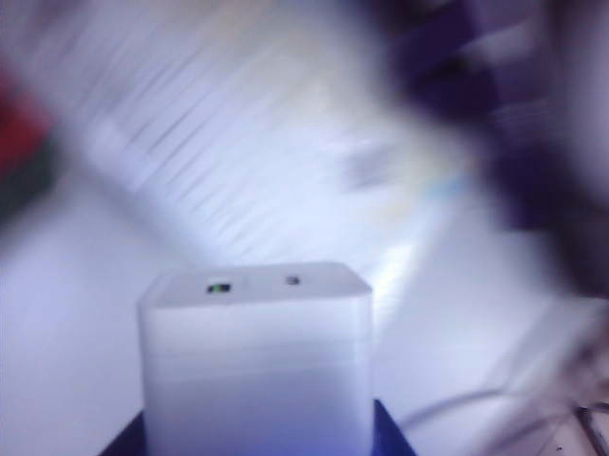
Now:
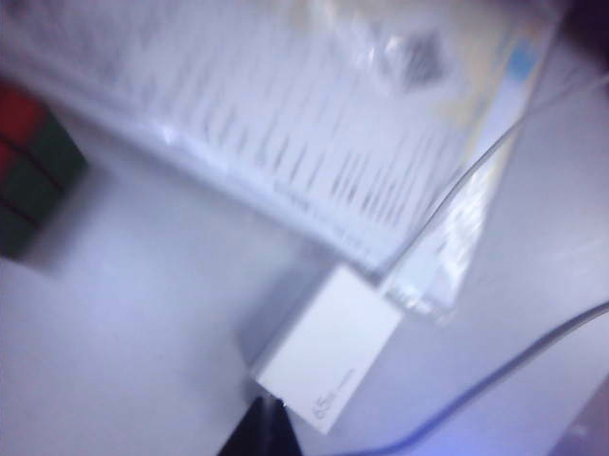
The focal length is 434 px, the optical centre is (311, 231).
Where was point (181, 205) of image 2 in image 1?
[131, 242]
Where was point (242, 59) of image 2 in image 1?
[216, 130]
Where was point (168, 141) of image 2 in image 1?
[134, 183]
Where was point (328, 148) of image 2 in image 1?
[273, 219]
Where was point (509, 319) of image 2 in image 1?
[393, 395]
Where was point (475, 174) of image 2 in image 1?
[387, 266]
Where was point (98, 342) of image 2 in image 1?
[18, 355]
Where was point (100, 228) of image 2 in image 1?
[48, 248]
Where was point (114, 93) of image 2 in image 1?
[95, 132]
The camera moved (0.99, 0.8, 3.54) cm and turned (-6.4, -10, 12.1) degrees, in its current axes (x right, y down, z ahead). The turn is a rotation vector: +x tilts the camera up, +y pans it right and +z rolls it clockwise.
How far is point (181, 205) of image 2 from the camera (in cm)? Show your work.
Match in image 1: (131, 242)
Lens distortion: small
Without the rotation = (131, 242) rotated by (6.4, 10, -12.1) degrees = (215, 222)
Shift in x = 215 - 181 = 34 px
Pixels from centre = 215 - 311 = -96 px
Depth = (focal length × move right - pixels from centre × move ahead) / shift = (434 × 0.99 - (-96) × 3.54) / 34 = (429.66 - (-339.84)) / 34 = 769.5 / 34 = 22.6 cm
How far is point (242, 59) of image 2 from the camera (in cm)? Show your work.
Match in image 1: (216, 130)
Lens distortion: small
Without the rotation = (216, 130) rotated by (6.4, 10, -12.1) degrees = (267, 96)
Shift in y = 96 - 59 = 37 px
Pixels from centre = 96 - 231 = -135 px
Depth = (focal length × move down - pixels from centre × move ahead) / shift = (434 × 0.8 - (-135) × 3.54) / 37 = (347.2 - (-477.9)) / 37 = 825.1 / 37 = 22.3 cm
